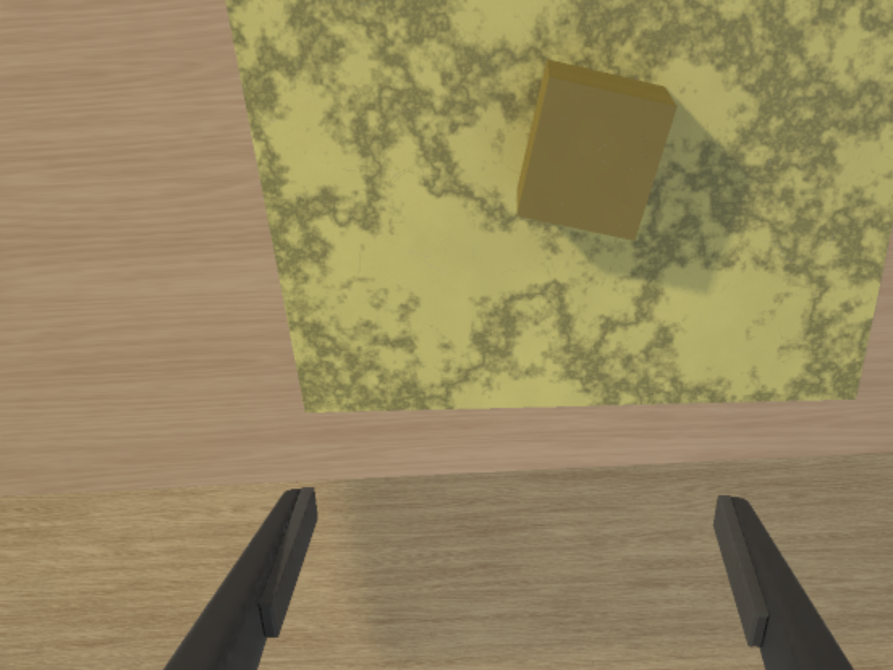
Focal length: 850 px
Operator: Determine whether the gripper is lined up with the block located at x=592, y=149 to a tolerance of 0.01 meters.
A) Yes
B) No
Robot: B
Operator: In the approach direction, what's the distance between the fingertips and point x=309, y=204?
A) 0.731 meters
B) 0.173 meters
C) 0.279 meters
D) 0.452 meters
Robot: C
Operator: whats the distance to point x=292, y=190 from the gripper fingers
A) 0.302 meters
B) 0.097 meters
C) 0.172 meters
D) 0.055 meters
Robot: A
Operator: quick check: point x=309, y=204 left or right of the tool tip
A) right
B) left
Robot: B
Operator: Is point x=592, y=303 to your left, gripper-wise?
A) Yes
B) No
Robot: B
